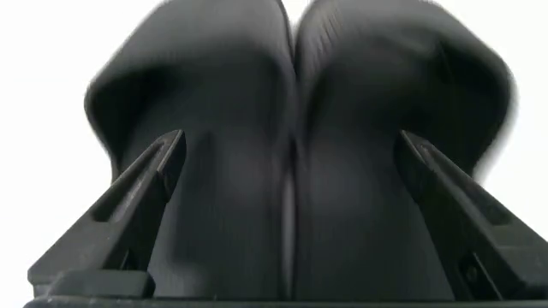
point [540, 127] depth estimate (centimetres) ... 16
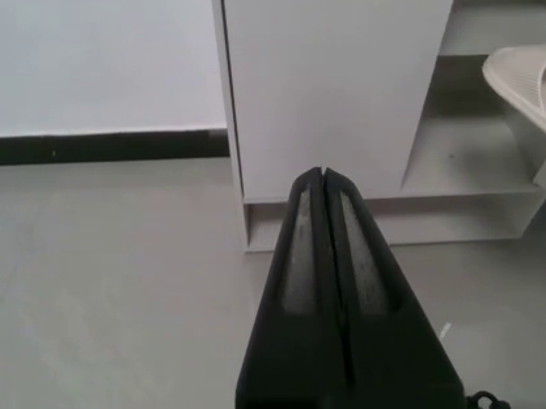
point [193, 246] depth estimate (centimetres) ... 83
